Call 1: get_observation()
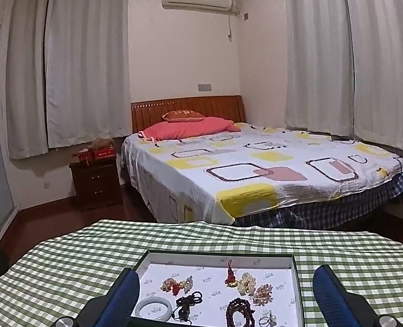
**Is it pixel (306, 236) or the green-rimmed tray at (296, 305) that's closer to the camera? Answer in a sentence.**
Of the two, pixel (306, 236) and the green-rimmed tray at (296, 305), the one nearest the camera is the green-rimmed tray at (296, 305).

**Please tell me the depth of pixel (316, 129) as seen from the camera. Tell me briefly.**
The range from the camera to pixel (316, 129) is 2.00 m.

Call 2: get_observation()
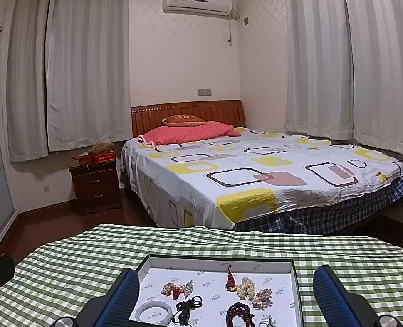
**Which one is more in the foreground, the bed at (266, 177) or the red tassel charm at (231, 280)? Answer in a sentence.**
Of the red tassel charm at (231, 280) and the bed at (266, 177), the one nearer the lens is the red tassel charm.

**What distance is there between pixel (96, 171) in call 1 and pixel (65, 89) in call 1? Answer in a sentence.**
The straight-line distance between pixel (96, 171) in call 1 and pixel (65, 89) in call 1 is 0.92 m.

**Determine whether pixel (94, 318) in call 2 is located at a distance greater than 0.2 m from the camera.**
No

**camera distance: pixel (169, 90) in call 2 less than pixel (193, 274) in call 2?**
No

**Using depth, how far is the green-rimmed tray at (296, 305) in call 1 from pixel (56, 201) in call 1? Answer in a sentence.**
The distance separating the green-rimmed tray at (296, 305) in call 1 and pixel (56, 201) in call 1 is roughly 2.71 m.

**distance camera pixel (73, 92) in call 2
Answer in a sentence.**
Pixel (73, 92) in call 2 appears at a camera distance of 2.31 m.

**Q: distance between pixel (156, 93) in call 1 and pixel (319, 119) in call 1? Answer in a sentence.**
A string stretched from pixel (156, 93) in call 1 to pixel (319, 119) in call 1 would measure 1.75 m.

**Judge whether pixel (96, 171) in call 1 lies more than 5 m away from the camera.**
No

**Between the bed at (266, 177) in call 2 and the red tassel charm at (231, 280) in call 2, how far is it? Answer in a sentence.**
The direct distance between the red tassel charm at (231, 280) in call 2 and the bed at (266, 177) in call 2 works out to 0.59 m.

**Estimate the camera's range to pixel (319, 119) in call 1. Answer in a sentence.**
The camera sees pixel (319, 119) in call 1 at a depth of 1.95 m.

